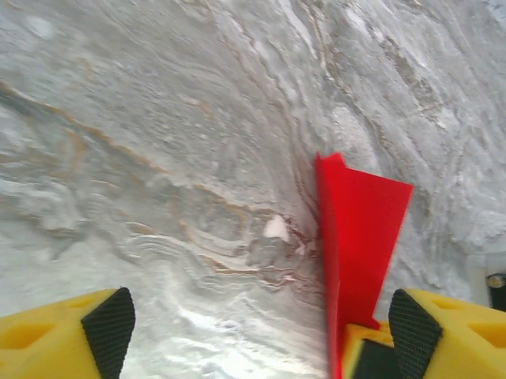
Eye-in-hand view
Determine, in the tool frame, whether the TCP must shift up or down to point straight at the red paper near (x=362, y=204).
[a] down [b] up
[a] down
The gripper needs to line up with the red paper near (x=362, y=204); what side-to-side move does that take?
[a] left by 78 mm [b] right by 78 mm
[b] right by 78 mm
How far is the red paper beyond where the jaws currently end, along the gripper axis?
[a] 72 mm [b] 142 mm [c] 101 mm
[b] 142 mm
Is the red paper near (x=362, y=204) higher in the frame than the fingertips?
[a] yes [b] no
[a] yes
